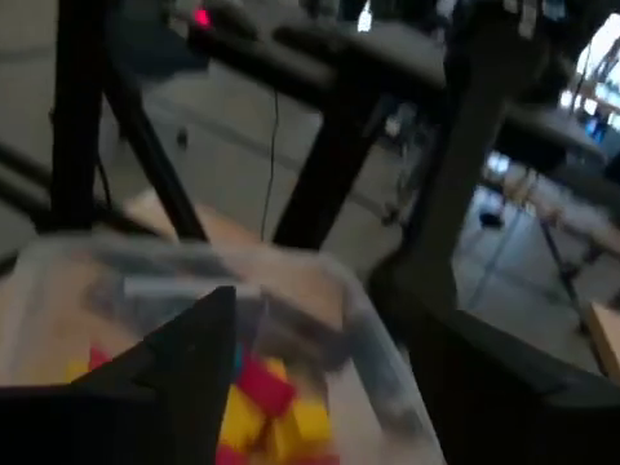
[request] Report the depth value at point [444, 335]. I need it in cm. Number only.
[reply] 8.5
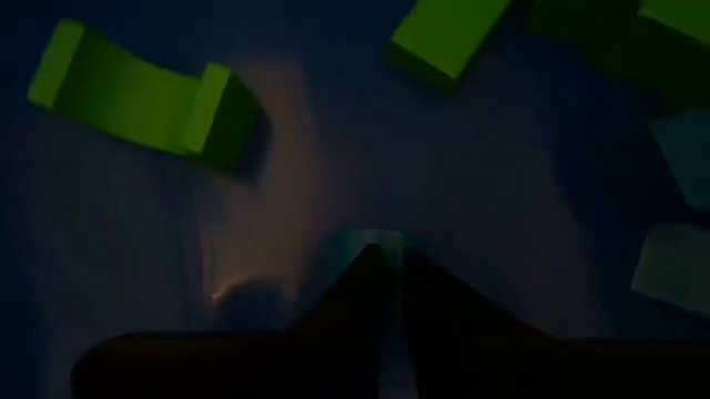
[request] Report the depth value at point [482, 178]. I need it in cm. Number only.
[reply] 12.5
